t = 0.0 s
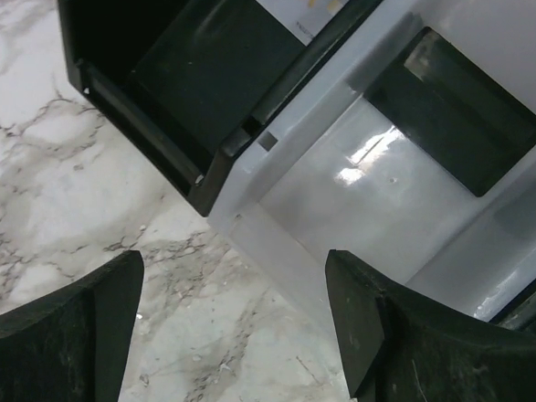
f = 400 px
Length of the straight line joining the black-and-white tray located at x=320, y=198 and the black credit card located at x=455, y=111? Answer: Roughly 3.6 inches in a straight line.
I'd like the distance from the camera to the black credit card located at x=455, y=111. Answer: Maybe 9.1 inches.
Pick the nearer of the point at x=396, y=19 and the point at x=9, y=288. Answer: The point at x=396, y=19 is the nearer one.
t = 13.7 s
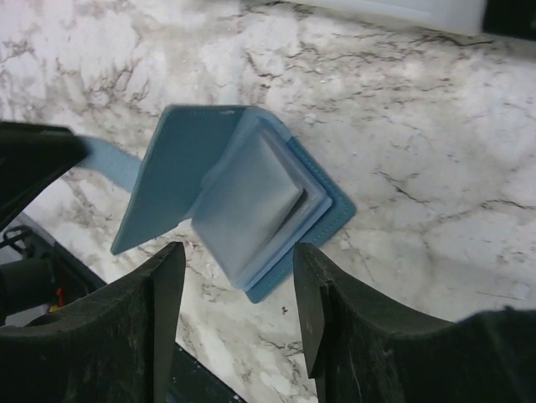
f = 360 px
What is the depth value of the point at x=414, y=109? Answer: About 6.9 inches from the camera.
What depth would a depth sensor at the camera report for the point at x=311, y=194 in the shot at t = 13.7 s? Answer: About 7.8 inches.
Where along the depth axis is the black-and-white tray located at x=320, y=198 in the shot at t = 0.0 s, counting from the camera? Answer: Estimated at 9.6 inches.
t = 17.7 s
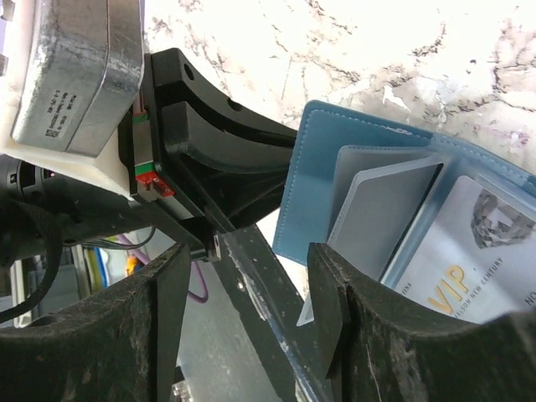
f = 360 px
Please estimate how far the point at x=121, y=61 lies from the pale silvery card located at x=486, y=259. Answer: 5.9 inches or so.
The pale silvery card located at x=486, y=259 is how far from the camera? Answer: It's 5.8 inches away.
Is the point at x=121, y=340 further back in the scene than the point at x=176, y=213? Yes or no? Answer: No
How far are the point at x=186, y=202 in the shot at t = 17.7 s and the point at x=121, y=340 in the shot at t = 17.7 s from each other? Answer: My estimate is 3.4 inches.
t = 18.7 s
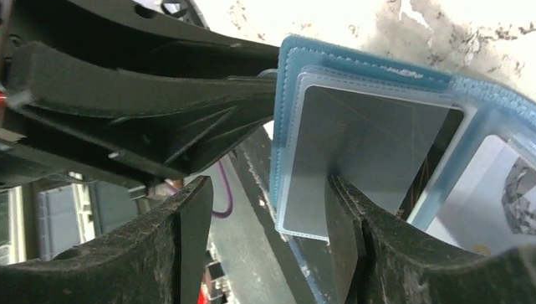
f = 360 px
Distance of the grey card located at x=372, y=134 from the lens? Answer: I'd estimate 5.1 inches.
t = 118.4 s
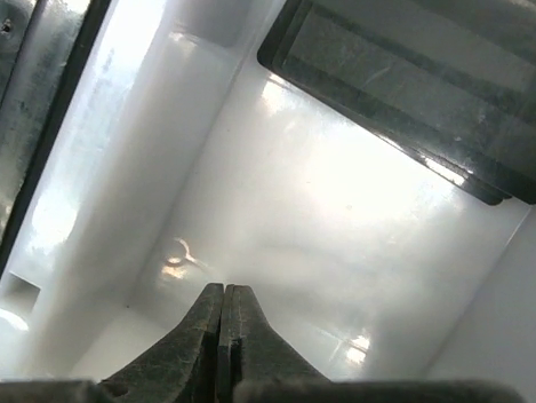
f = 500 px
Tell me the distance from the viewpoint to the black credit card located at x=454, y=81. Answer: It's 5.8 inches away.
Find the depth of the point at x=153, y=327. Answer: Its depth is about 6.6 inches.
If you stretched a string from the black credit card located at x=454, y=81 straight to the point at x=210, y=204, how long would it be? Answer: 3.2 inches or so.
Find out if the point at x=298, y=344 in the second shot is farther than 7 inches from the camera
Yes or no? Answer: Yes
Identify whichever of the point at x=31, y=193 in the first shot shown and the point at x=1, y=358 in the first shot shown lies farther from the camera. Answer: The point at x=31, y=193 in the first shot shown, it's more distant.
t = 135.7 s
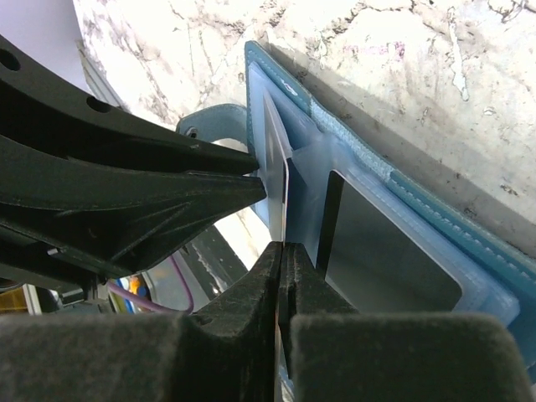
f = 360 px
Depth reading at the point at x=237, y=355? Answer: Looks like 1.9 inches.
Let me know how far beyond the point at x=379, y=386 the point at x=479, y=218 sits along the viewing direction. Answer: My estimate is 2.8 inches.
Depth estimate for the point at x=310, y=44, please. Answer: Depth: 5.5 inches.
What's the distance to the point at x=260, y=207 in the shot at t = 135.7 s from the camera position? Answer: About 8.0 inches from the camera.
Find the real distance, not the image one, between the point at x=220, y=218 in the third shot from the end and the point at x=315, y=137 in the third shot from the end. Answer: Estimated: 20.3 inches.
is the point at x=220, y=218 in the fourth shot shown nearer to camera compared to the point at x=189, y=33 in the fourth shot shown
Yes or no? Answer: No
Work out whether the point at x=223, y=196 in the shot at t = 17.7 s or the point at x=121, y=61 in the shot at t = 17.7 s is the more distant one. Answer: The point at x=223, y=196 in the shot at t = 17.7 s is further away.
